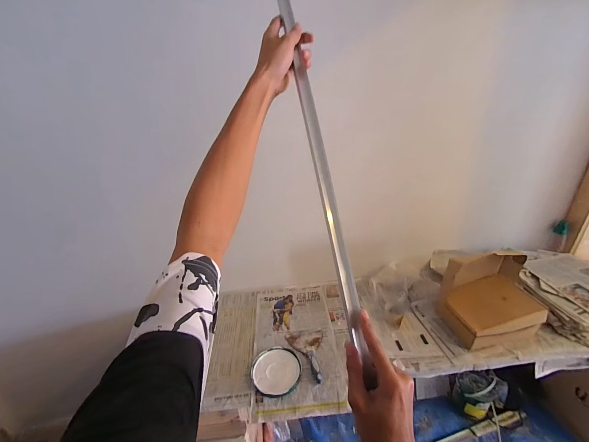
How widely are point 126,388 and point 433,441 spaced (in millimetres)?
1884

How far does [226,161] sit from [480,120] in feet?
4.691

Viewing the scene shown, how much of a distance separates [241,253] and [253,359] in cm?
53.1

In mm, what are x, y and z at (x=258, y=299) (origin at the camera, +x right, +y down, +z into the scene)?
(-175, 382, 1267)

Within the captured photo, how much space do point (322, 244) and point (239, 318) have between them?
1.762ft

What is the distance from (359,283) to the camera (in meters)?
1.320

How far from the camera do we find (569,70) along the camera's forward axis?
106.6 centimetres

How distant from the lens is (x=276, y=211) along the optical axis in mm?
1382

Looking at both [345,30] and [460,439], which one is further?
[460,439]

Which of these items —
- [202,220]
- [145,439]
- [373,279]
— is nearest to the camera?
[145,439]

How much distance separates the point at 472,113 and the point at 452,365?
1146mm

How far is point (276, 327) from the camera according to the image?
3.648ft

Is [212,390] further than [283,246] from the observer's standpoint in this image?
No

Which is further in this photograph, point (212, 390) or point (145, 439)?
point (212, 390)

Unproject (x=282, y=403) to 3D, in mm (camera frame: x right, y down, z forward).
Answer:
(-38, 595, 851)

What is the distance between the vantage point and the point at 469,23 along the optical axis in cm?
107.1

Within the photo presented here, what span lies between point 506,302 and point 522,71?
0.986 metres

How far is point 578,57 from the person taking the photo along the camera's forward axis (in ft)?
3.401

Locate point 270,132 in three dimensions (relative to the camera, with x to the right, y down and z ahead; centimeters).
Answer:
(-11.5, -43.2, 127.5)

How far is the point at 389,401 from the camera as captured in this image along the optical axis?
0.295m

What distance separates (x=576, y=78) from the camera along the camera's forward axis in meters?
1.069

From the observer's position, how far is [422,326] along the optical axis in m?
1.066

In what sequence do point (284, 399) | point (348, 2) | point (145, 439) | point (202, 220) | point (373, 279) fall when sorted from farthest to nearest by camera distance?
point (373, 279)
point (348, 2)
point (284, 399)
point (202, 220)
point (145, 439)
